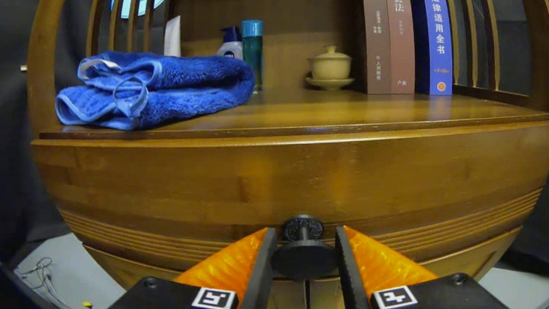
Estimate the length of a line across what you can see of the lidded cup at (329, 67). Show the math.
Physical size: about 6.9 cm
Edges: (310, 69), (351, 66)
Size in pixels = sqrt((351 - 310)^2 + (69 - 66)^2) = 41 px
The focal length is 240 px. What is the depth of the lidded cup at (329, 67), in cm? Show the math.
Depth = focal length * physical size / size in pixels = 240 * 6.9 / 41 = 40.4 cm
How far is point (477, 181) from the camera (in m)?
0.151
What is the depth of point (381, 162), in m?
0.140
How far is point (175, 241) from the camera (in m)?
0.143
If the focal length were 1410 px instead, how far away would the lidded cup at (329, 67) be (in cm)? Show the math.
Depth = focal length * physical size / size in pixels = 1410 * 6.9 / 41 = 237.3 cm
